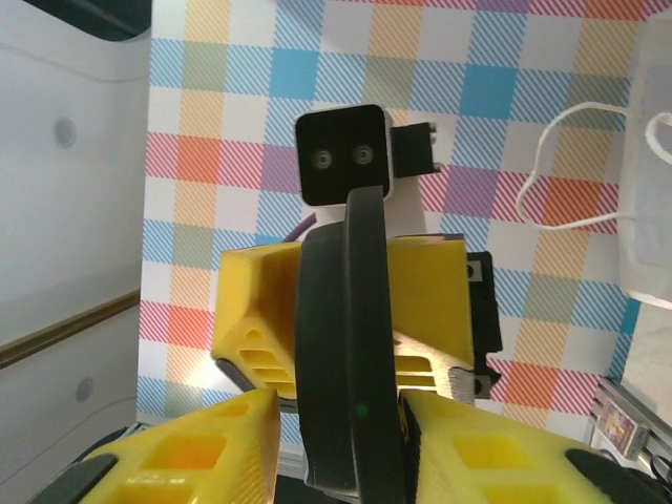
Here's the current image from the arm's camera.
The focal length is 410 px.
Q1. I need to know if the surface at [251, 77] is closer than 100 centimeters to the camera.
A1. Yep.

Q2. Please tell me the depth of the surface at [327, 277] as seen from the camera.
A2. Estimated at 9.1 centimeters.

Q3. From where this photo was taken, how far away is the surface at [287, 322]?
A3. The depth is 11.0 centimeters.

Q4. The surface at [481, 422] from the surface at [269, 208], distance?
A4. That's roughly 75.8 centimeters.

